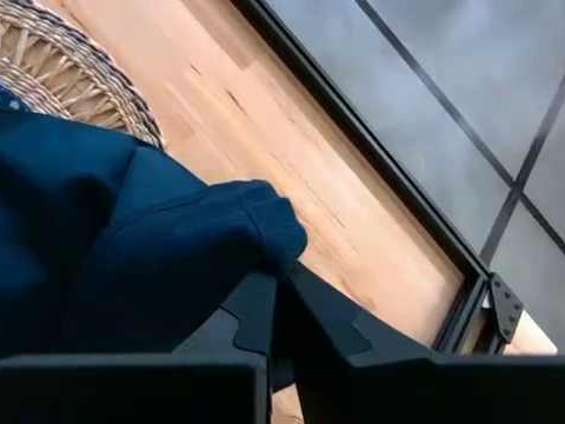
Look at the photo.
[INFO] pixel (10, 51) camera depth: 295 millimeters
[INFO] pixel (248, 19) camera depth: 437 millimeters
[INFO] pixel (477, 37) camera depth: 2405 millimeters
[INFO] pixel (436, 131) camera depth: 1964 millimeters
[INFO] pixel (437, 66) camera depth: 2122 millimeters
